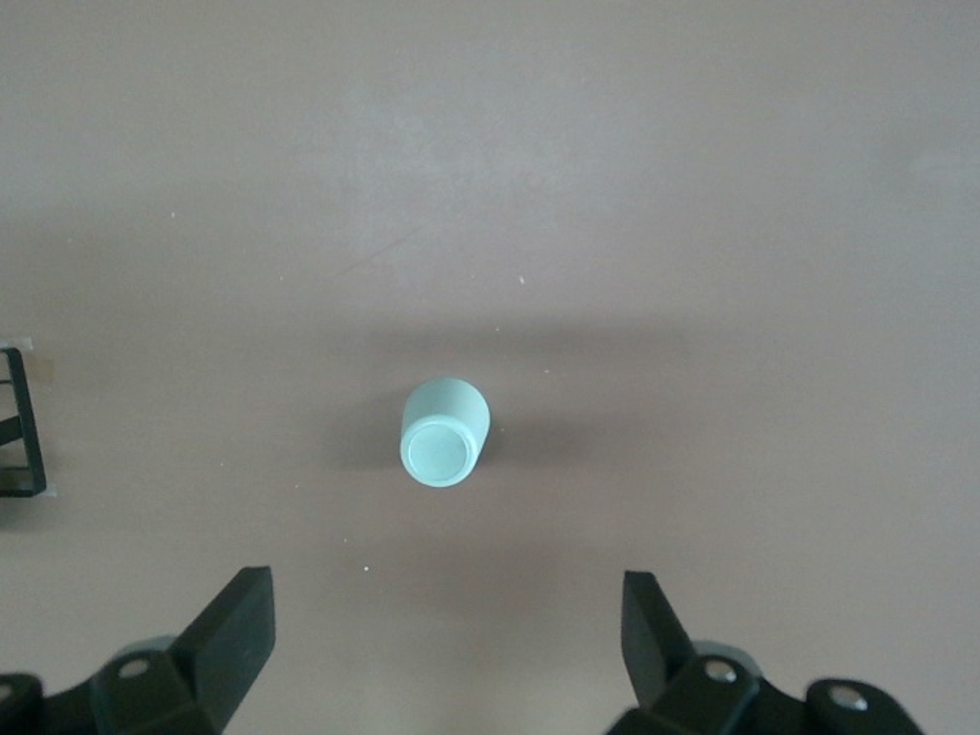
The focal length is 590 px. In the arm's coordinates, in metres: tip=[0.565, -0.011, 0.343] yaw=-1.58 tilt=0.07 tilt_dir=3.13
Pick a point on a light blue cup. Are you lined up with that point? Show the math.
Light blue cup: at (447, 414)
Spot straight below the gripper: (476, 364)
Offset right in the image ≈ -0.020 m
Offset up in the image ≈ -0.024 m
Image right, in the arm's axes = (cos(yaw), sin(yaw)) = (cos(-1.58), sin(-1.58)) = (-0.009, -1.000)
Image up, in the arm's axes = (-sin(yaw), cos(yaw)) = (1.000, -0.009)
Move = offset right × image right + offset up × image up = -0.020 × (-0.009, -1.000) + (-0.024) × (1.000, -0.009) = (-0.024, 0.020) m
Goal = tip + move = (0.565, -0.011) + (-0.024, 0.020) = (0.541, 0.009) m
Distance to move = √((-0.024)² + 0.020²) = 0.031 m
Lined up (within 0.02 m)? 0.031 ≥ 0.02, so no
